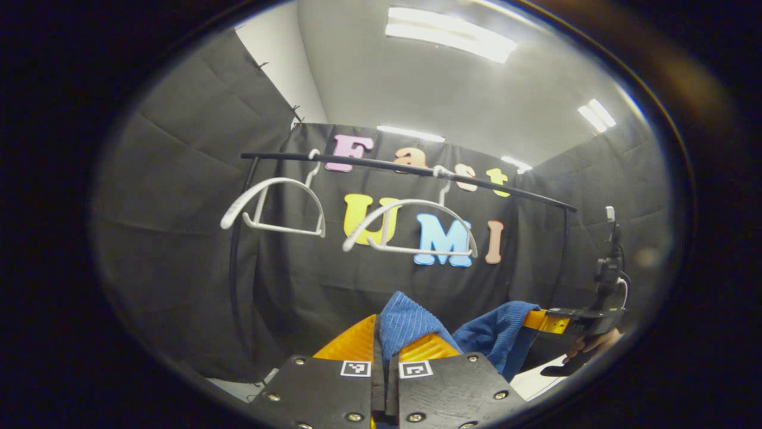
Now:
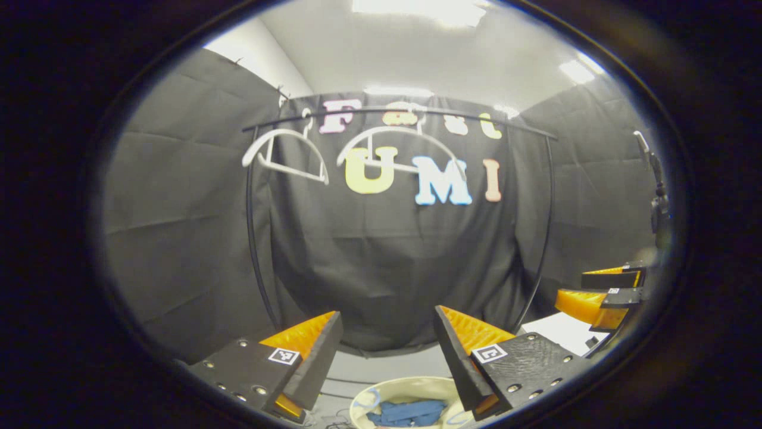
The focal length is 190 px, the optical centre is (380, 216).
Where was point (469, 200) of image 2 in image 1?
[468, 263]
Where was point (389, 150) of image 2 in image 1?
[393, 202]
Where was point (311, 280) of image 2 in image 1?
[289, 321]
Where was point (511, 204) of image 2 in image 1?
[509, 266]
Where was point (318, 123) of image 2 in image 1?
[325, 163]
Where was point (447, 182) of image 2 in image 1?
[449, 242]
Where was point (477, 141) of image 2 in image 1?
[485, 199]
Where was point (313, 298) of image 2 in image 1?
[291, 336]
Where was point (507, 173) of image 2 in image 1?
[510, 234]
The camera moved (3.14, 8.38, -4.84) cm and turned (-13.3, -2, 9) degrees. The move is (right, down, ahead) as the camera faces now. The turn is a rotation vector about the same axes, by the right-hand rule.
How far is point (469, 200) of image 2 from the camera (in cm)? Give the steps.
Same point in image 1: (468, 263)
Lens distortion: too large to triangulate
Depth ≈ 104.6 cm
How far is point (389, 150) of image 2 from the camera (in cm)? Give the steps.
Same point in image 1: (393, 202)
Lens distortion: too large to triangulate
Depth ≈ 108.5 cm
